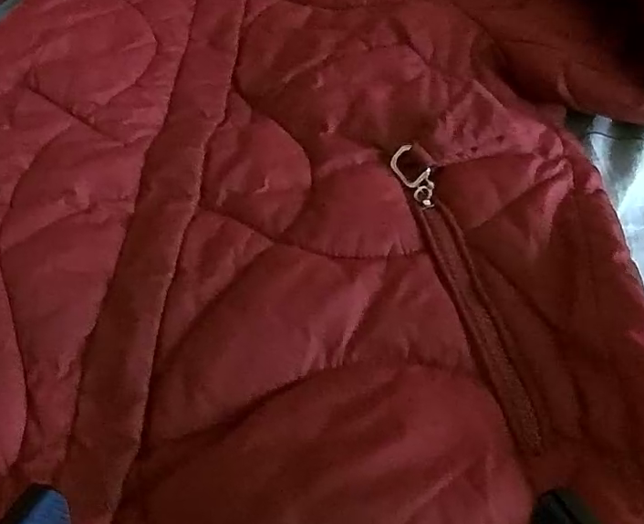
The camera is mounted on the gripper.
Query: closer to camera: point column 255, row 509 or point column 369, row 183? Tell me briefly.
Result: Point column 255, row 509 is the nearer one.
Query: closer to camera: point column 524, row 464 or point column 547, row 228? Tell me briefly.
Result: Point column 524, row 464 is the nearer one.
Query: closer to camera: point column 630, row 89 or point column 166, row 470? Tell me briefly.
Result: Point column 166, row 470 is the nearer one.
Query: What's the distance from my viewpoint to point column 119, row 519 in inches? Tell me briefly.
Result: Close to 7.3 inches.
